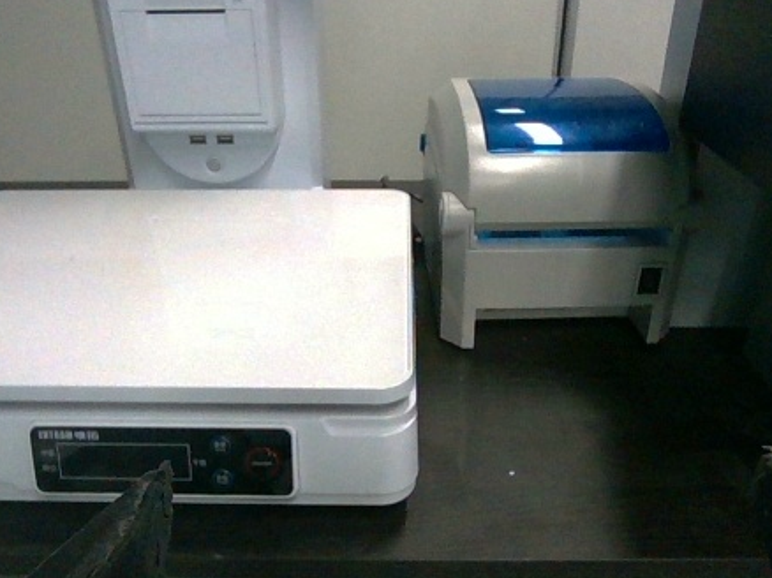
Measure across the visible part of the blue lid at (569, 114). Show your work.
Real span ≈ 12.0 cm
Edge pixels: (484, 116), (658, 113)
Apparent span = √((658 − 484)² + (116 − 113)²) = 174 px
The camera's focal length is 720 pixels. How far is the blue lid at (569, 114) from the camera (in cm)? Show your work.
Depth = focal length × real span ÷ apparent span = 720 × 12.0 ÷ 174 = 49.7 cm
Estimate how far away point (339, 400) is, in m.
0.349
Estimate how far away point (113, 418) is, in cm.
35.0
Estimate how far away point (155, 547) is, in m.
0.097
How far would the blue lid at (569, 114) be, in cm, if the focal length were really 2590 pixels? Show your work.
Depth = focal length × real span ÷ apparent span = 2590 × 12.0 ÷ 174 = 178.6 cm
